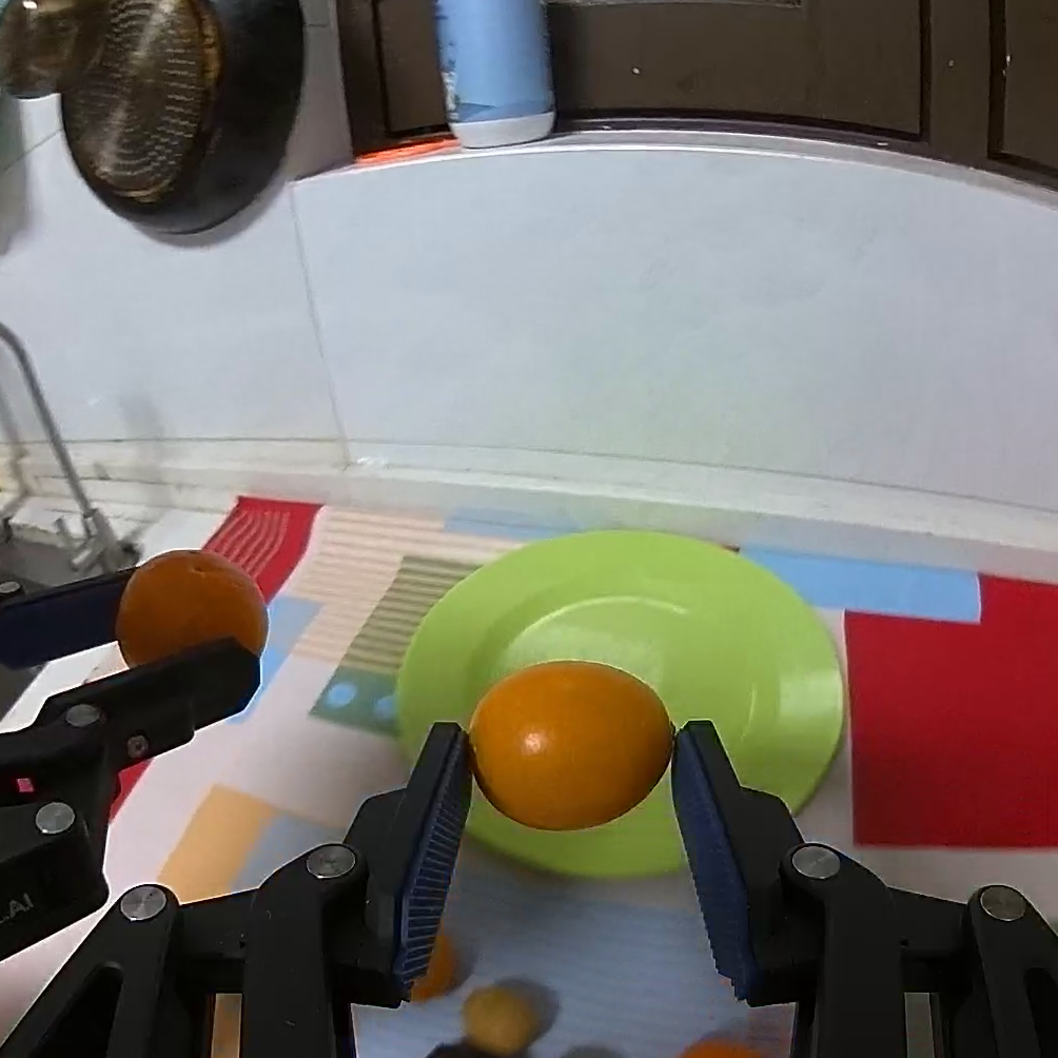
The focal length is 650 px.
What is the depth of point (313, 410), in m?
0.42
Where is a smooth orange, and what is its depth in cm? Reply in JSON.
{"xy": [570, 741], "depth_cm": 10.3}
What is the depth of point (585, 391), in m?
0.37
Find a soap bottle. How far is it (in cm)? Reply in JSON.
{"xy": [483, 89], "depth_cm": 27.0}
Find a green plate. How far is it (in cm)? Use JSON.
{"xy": [728, 646], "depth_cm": 33.2}
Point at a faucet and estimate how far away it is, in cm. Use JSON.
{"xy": [101, 550], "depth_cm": 43.3}
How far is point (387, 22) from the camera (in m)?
0.29
